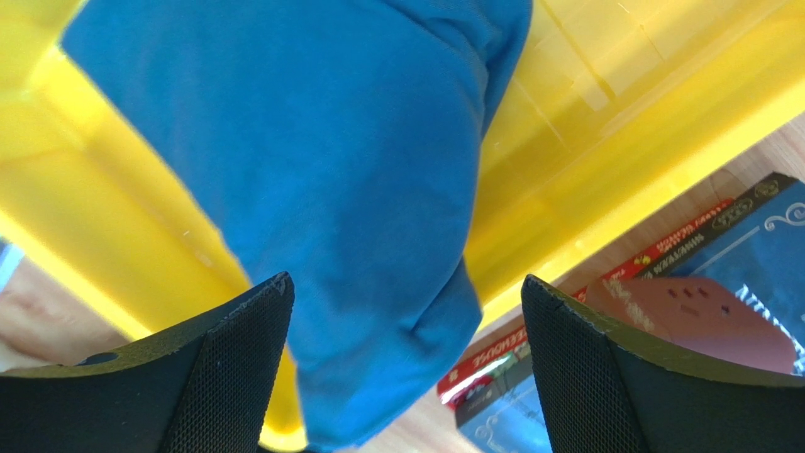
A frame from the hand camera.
To push the yellow bin near (585,123) off the nearer of the photo's left and right edges, which side of it do I poke, right or left?
Left
Moving the yellow bin near (585,123) which way, left or right, would make it less off-centre in the picture?
Left
